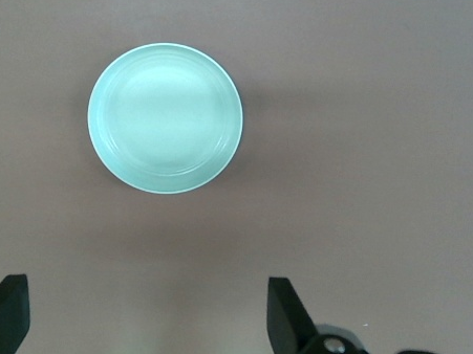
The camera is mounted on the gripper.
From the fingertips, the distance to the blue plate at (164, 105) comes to 0.387 m.
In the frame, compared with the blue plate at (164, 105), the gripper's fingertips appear lower.
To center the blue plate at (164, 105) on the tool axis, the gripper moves 0.006 m to the left and 0.060 m up.
